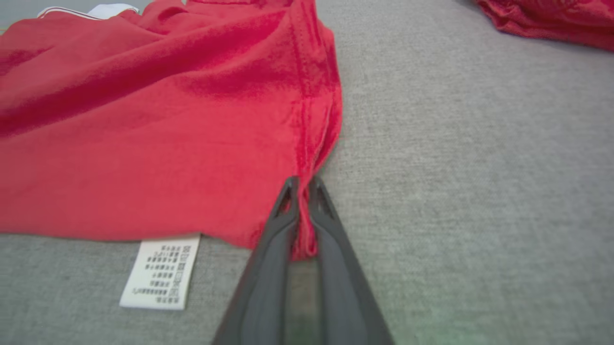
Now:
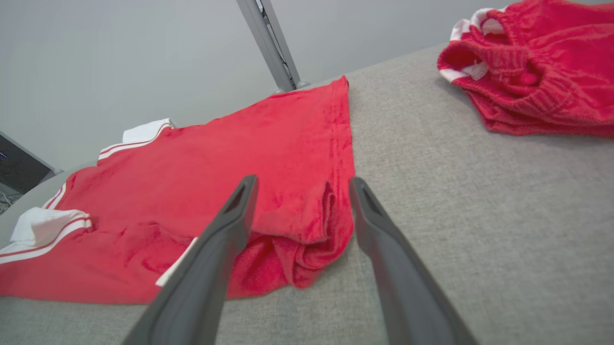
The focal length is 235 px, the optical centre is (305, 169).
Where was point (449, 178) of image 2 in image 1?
[463, 59]
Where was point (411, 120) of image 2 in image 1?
[424, 17]
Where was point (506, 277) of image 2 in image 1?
[518, 131]
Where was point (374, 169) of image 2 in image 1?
[386, 48]
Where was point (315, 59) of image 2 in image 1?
out of view
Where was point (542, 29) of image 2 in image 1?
out of view
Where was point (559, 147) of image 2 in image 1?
[562, 49]
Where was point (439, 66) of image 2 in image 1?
out of view
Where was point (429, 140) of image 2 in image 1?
[443, 32]
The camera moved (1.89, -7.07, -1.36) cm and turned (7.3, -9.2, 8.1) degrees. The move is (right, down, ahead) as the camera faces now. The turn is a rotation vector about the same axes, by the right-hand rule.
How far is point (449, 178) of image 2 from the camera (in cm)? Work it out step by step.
In image 1: (463, 59)
Lens distortion: small
Without the rotation = (463, 59) rotated by (-7.3, 9.2, -8.1) degrees = (496, 58)
Disparity in y = 58 - 178 = -120 px
Pixels from centre = 58 - 169 = -111 px
Depth = (focal length * move down - pixels from centre * move ahead) / disparity = (235 * (-7.07) - (-111) * (-1.36)) / (-120) = (-1661.45 - 150.96) / (-120) = -1812.41 / (-120) = 15.1 cm
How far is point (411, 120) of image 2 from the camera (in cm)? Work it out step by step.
In image 1: (424, 17)
Lens distortion: small
Without the rotation = (424, 17) rotated by (-7.3, 9.2, -8.1) degrees = (442, 28)
Disparity in y = 28 - 120 = -92 px
Pixels from centre = 28 - 169 = -141 px
Depth = (focal length * move down - pixels from centre * move ahead) / disparity = (235 * (-7.07) - (-141) * (-1.36)) / (-92) = (-1661.45 - 191.76) / (-92) = -1853.21 / (-92) = 20.1 cm
